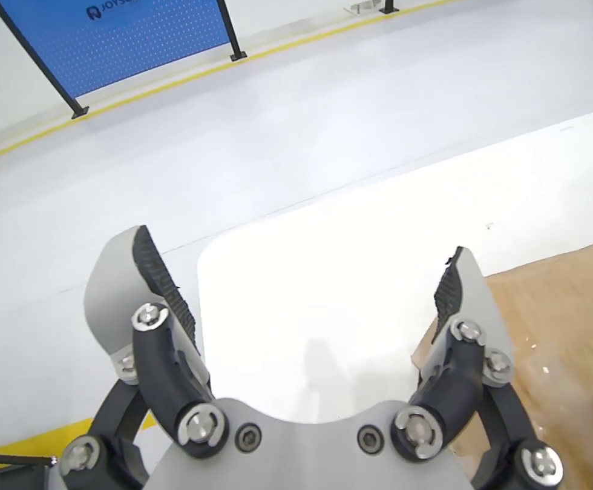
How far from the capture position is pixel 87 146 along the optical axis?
6.510 ft

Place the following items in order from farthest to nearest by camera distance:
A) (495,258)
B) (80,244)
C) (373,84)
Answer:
(373,84)
(80,244)
(495,258)

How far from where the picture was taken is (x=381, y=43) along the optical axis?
2.143m

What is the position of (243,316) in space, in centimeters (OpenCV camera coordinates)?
(-6.3, 8.5, 35.1)

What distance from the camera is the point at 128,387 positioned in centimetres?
8.0

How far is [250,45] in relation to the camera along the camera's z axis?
239.7 centimetres

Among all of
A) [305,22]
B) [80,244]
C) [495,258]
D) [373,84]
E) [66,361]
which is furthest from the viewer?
[305,22]

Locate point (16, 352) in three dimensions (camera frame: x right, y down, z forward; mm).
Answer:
(-1140, 439, 1146)

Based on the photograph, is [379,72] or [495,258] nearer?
[495,258]

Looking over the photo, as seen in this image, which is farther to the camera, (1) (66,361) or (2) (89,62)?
(2) (89,62)

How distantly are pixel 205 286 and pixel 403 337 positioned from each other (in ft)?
0.820

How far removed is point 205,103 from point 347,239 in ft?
6.785

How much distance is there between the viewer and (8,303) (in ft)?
4.265

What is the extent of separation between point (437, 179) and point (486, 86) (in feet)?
5.733

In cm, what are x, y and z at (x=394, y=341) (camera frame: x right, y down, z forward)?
(10.5, 10.3, 30.6)

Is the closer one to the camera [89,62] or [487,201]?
[487,201]

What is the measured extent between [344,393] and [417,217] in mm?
244

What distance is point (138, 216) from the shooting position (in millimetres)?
1492

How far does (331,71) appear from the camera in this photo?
6.594ft

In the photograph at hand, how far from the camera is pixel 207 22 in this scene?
219.9 cm

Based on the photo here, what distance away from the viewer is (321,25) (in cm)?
245.6

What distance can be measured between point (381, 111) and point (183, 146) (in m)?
1.216

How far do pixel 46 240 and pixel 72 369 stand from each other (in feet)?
2.619
